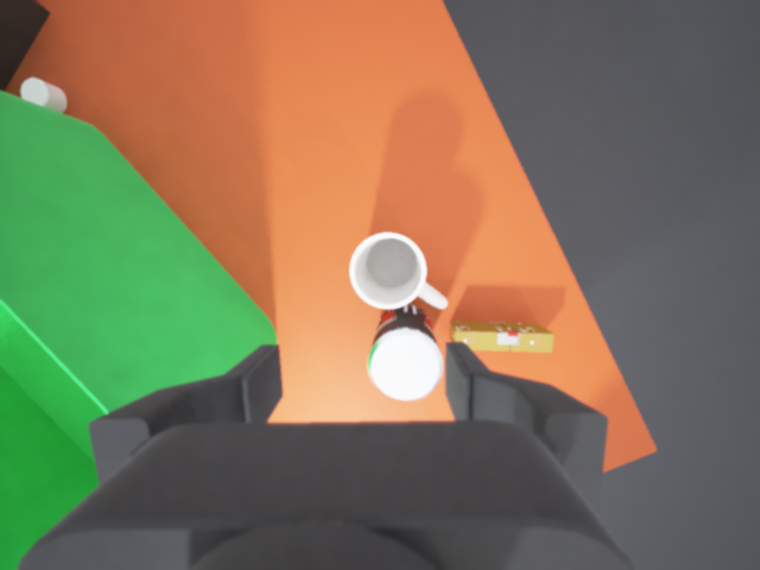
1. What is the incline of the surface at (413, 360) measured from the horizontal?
0°
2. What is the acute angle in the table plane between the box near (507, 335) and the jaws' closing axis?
2°
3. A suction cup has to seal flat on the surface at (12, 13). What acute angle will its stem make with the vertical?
90°
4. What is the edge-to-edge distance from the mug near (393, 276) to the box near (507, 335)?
3 cm
